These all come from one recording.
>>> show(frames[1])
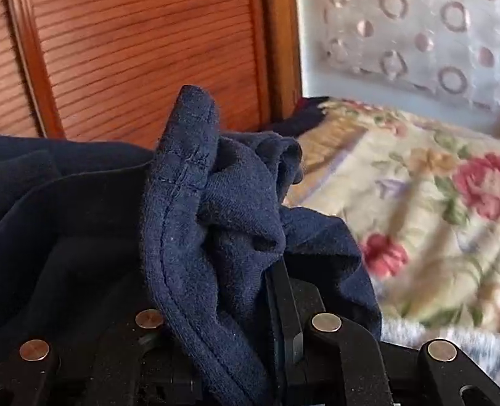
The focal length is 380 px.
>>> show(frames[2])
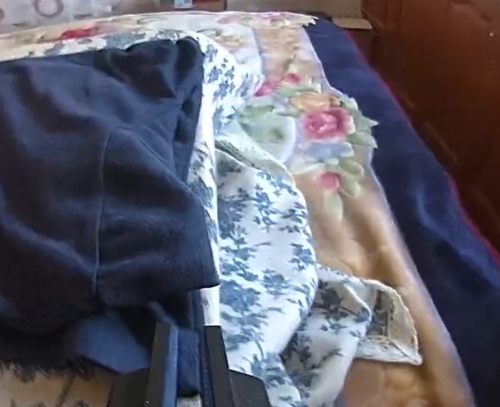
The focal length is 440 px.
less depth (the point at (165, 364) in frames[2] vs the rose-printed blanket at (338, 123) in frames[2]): point at (165, 364) in frames[2]
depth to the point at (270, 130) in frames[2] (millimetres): 807
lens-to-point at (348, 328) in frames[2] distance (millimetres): 428
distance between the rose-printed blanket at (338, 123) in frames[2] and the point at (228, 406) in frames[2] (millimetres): 792
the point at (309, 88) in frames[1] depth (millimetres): 2245
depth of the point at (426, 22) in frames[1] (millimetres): 1547
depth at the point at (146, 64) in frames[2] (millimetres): 321
